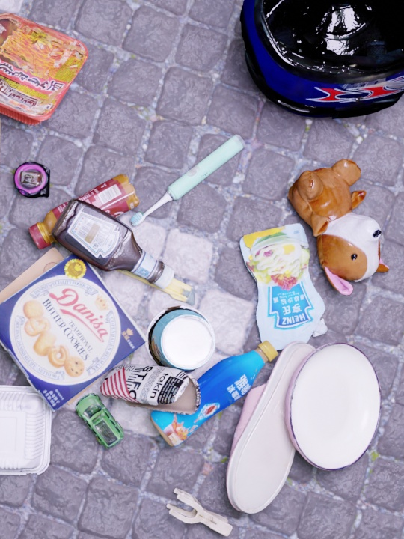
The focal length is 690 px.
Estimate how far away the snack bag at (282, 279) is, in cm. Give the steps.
Edges: (270, 228), (297, 342)
Actual size ≈ 18.5 cm
Size in pixels = √((297 − 270)² + (342 − 228)²) = 117 px
Distance from the camera = focal length × actual size / size in pixels = 690 × 18.5 / 117 = 109.1 cm
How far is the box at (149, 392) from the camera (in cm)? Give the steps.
Edges: (101, 384), (200, 397)
Actual size ≈ 14.9 cm
Size in pixels = √((200 − 101)² + (397 − 384)²) = 100 px
Distance from the camera = focal length × actual size / size in pixels = 690 × 14.9 / 100 = 102.8 cm
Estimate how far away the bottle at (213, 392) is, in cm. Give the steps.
Edges: (159, 433), (274, 347)
Actual size ≈ 22.0 cm
Size in pixels = √((274 − 159)² + (433 − 347)²) = 144 px
Distance from the camera = focal length × actual size / size in pixels = 690 × 22.0 / 144 = 105.4 cm
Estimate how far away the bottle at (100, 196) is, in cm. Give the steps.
Edges: (32, 239), (134, 187)
Actual size ≈ 17.9 cm
Size in pixels = √((134 − 32)² + (239 − 187)²) = 114 px
Distance from the camera = focal length × actual size / size in pixels = 690 × 17.9 / 114 = 108.3 cm
